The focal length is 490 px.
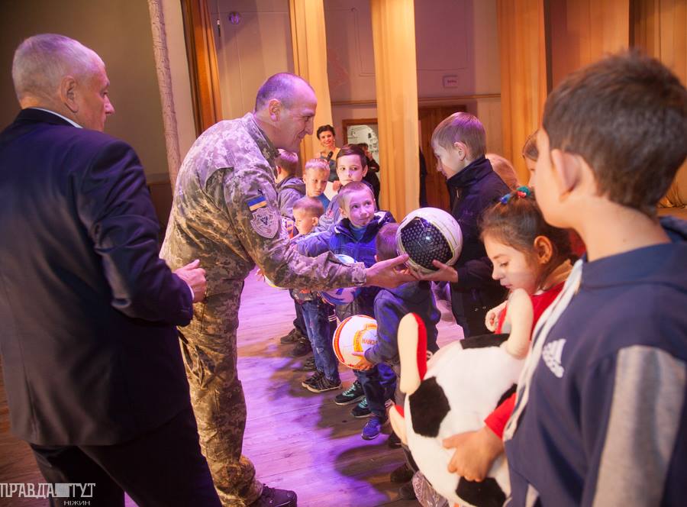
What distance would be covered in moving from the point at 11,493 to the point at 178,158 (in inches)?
206

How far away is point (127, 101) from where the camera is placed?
26.5 ft

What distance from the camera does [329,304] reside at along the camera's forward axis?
124 inches

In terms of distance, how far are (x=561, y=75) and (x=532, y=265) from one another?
925cm

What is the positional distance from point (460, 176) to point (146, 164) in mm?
7354

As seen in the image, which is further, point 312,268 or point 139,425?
point 312,268

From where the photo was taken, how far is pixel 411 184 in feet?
23.9

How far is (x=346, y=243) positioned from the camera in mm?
2600

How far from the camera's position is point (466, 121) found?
82.6 inches

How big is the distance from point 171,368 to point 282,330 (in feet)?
9.69

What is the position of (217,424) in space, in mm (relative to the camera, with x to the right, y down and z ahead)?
(-495, 676, 1943)

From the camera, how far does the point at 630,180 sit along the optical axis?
0.68m

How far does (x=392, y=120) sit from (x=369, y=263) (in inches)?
203

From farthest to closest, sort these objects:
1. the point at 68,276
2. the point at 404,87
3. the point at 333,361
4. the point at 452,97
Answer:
the point at 452,97, the point at 404,87, the point at 333,361, the point at 68,276

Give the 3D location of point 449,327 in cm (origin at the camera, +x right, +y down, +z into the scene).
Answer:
(85, 60, 396)

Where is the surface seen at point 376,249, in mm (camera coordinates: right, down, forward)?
(152, -19, 2264)

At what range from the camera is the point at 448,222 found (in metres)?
1.90

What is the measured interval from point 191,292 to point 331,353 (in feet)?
5.98

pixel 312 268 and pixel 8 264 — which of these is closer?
pixel 8 264

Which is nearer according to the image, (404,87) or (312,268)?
(312,268)

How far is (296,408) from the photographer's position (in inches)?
116

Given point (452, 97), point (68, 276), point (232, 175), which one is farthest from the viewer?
point (452, 97)

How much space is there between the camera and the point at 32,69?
52.8 inches
